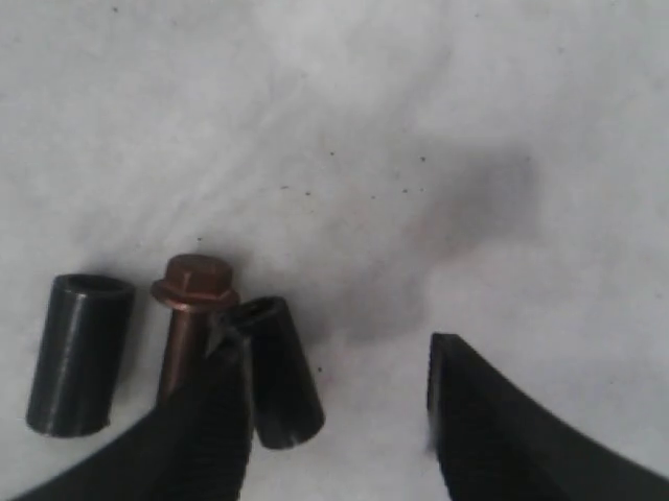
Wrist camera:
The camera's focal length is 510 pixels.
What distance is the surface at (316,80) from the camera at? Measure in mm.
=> About 146 millimeters.
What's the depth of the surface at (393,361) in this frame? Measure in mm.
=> About 157 millimeters.
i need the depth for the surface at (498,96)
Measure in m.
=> About 0.159 meters.
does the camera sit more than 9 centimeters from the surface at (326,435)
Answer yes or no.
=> Yes.
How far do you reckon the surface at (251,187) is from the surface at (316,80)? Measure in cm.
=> About 3.5 centimeters.
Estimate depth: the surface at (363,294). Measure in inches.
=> About 6.1 inches.
